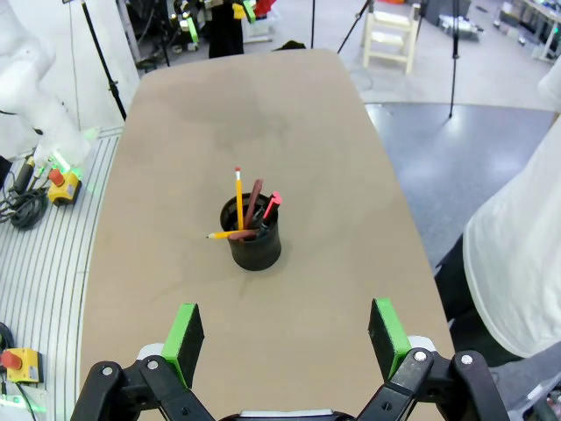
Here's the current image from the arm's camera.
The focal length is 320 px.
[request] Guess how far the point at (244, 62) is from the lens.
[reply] 0.851 m
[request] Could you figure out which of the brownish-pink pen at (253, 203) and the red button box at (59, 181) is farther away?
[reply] The red button box
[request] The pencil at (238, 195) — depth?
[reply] 0.453 m
